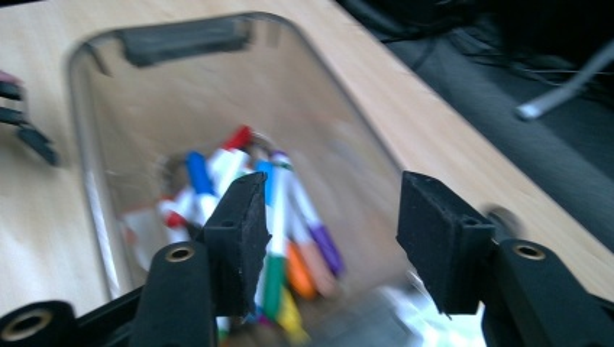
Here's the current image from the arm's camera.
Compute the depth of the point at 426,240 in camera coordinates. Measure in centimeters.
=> 8.2
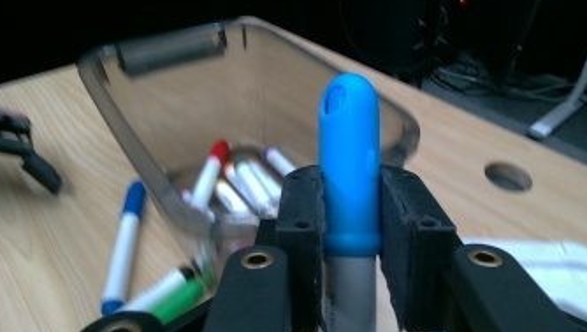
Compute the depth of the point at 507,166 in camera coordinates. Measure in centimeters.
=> 40.7
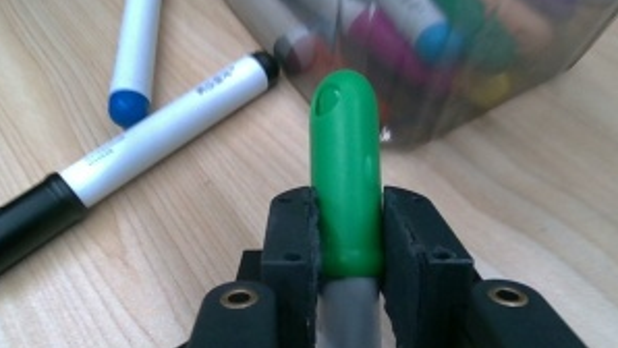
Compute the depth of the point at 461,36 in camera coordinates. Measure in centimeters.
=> 12.1
